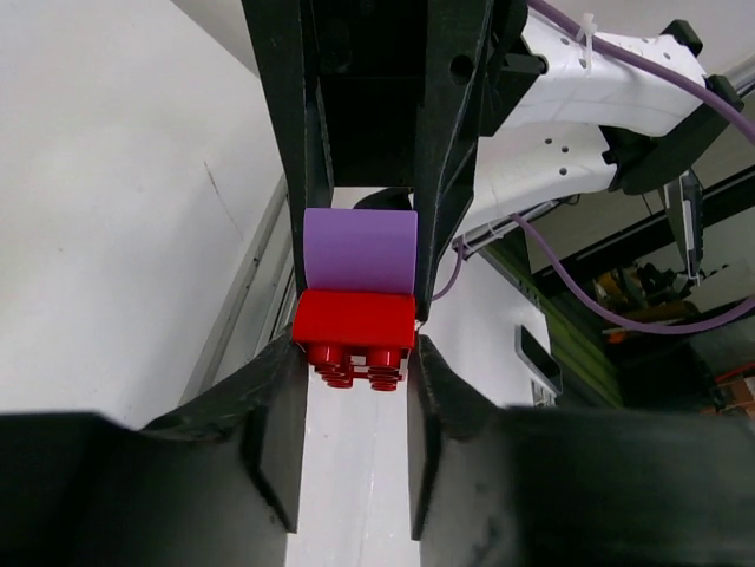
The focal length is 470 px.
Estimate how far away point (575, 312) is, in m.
3.625
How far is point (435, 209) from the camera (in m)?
0.147
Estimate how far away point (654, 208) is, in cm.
285.6
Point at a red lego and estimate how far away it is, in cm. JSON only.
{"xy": [342, 327], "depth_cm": 12.5}
